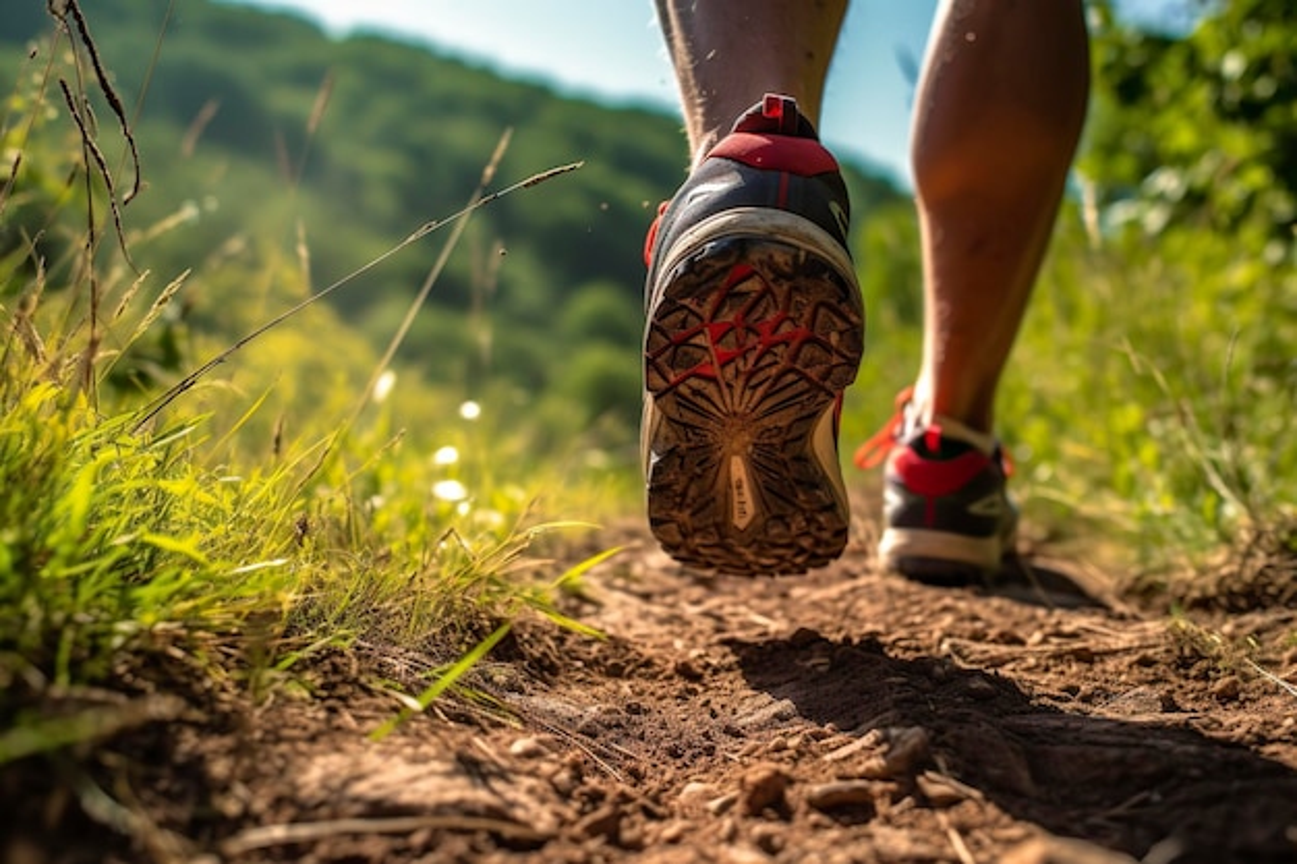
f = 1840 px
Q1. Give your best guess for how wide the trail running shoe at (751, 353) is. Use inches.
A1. 4.1 in

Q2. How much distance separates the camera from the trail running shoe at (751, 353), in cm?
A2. 90.0 cm

